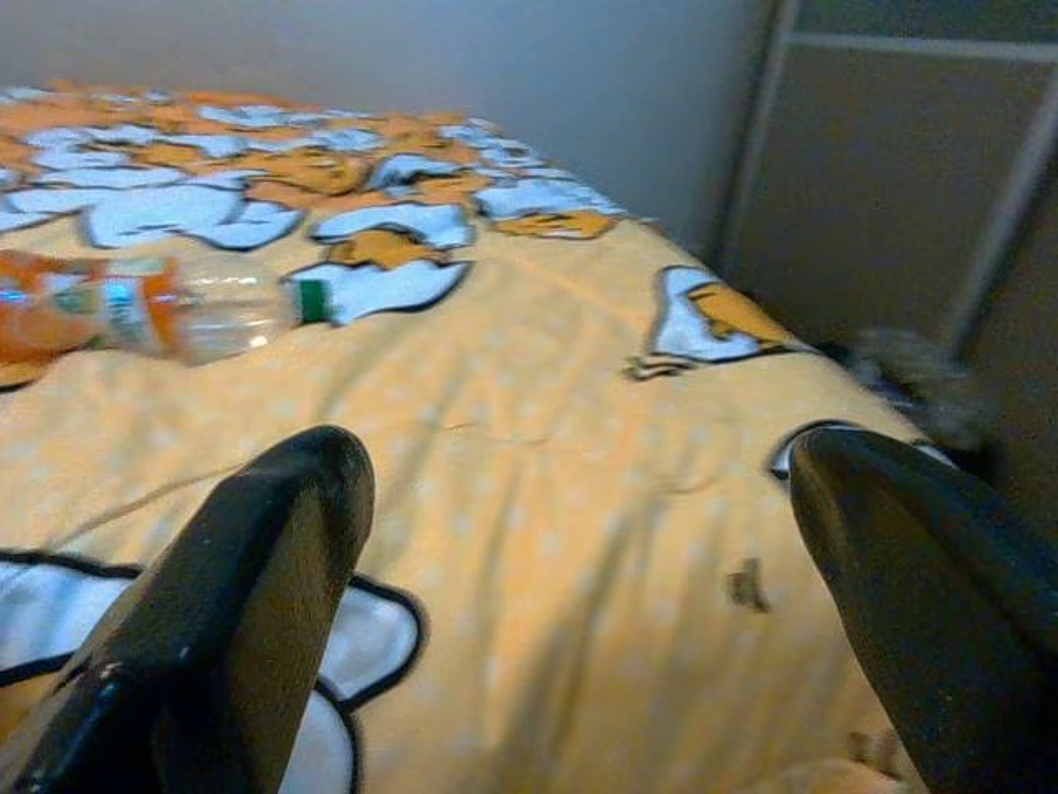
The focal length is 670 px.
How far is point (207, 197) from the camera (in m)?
0.632
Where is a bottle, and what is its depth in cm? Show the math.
Location: (215, 306)
Endpoints: (163, 354), (164, 257)
Apparent size = sqrt((164 - 163)**2 + (354 - 257)**2) = 97 px
Physical size ~ 5.8 cm
Distance from the camera = focal length * physical size / apparent size = 670 * 5.8 / 97 = 40.1 cm
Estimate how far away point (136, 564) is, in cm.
26.4
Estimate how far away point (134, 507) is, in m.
0.283
